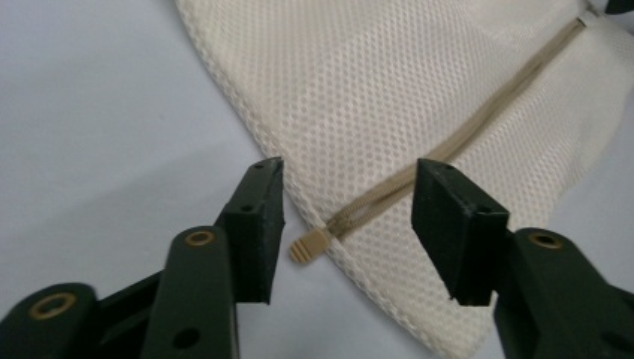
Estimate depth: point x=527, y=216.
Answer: about 19.8 centimeters
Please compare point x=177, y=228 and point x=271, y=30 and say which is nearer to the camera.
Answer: point x=177, y=228
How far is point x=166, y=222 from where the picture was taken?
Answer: about 12.8 centimeters
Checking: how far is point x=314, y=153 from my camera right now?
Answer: about 15.9 centimeters
